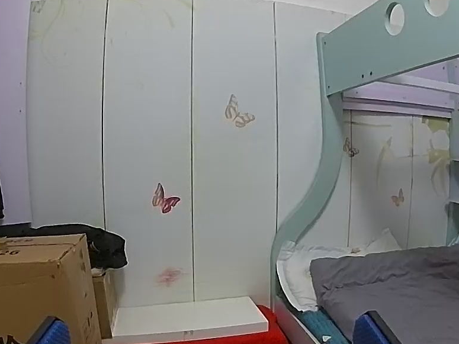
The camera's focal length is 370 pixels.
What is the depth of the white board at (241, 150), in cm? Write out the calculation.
Physical size ≈ 38.2 cm
Edges: (193, 150), (276, 150)
Size in the image = 276 − 193 = 83 px
Distance from the camera = focal length × physical size ÷ size in the image = 370 × 38.2 ÷ 83 = 170.3 cm
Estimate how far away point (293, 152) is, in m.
1.68
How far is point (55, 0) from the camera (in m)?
1.39
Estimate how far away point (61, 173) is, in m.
1.52
